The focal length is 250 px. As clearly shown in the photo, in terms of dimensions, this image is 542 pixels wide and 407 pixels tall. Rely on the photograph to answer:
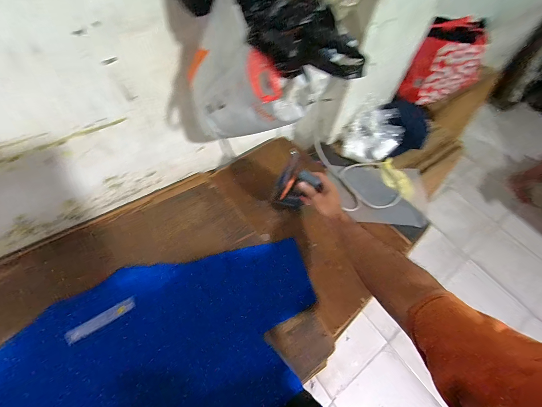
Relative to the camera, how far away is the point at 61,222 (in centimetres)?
68.6

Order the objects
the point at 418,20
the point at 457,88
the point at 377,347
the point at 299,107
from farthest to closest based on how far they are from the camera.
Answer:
the point at 377,347, the point at 457,88, the point at 418,20, the point at 299,107

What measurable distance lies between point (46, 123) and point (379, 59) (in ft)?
2.708

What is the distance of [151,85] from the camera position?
0.551 metres

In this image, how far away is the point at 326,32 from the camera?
35.0 cm

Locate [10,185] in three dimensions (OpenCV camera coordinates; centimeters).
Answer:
(-56.3, -3.8, 54.8)

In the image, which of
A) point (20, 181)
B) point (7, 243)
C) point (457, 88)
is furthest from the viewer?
point (457, 88)

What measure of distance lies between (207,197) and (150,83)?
33.1cm

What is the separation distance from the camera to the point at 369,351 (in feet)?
4.045

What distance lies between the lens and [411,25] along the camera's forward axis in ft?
2.518

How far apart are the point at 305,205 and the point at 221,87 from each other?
1.223 ft

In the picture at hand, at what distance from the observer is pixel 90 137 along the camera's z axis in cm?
56.5

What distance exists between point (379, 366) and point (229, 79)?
1.389 meters

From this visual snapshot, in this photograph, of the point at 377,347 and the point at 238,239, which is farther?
the point at 377,347

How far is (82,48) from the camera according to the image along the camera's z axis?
44.3 centimetres

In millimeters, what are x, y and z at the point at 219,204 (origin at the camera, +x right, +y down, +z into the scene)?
(-153, 2, 755)

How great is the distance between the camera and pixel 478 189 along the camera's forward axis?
1854mm

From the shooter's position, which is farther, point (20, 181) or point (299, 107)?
point (20, 181)

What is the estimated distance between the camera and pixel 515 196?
184.4cm

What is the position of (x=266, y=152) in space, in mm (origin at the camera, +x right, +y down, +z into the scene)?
(-16, -168, 826)

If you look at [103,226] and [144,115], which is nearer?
[144,115]

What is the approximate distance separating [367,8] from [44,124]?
0.724 metres

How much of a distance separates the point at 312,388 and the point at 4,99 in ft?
4.705
